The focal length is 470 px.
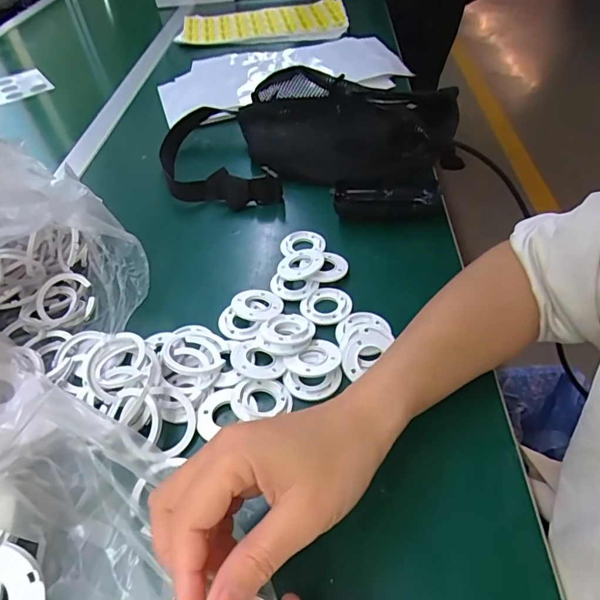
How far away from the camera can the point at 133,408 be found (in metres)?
0.321

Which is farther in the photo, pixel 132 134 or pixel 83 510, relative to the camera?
pixel 132 134

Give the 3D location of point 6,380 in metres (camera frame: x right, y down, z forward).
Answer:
(-0.219, 0.060, 0.347)

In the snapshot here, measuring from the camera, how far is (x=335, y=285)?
17.04 inches

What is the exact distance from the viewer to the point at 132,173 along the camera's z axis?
60.4 cm

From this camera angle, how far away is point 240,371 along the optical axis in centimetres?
35.4

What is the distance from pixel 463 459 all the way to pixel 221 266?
297 mm

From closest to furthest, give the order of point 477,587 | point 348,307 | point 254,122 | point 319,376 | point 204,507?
point 204,507, point 477,587, point 319,376, point 348,307, point 254,122

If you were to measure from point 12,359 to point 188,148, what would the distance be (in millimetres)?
404

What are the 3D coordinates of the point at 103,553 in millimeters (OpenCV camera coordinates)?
(-115, 149, 273)

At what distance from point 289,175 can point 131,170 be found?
0.215m

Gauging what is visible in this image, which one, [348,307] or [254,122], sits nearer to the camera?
[348,307]

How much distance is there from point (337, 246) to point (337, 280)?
0.167ft

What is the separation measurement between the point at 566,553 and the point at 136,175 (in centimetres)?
58.5

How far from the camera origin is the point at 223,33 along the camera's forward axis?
1.060 m

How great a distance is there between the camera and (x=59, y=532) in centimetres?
28.7

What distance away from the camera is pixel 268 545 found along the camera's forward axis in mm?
211

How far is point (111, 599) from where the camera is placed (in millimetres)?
259

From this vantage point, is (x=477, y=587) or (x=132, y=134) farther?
(x=132, y=134)

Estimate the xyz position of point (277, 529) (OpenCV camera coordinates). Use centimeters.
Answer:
(-1.0, 10.5, 21.4)

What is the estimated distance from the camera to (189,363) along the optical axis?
369 millimetres

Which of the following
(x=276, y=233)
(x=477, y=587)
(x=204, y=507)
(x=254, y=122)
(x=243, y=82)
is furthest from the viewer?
(x=243, y=82)

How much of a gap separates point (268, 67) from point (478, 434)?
0.812 meters
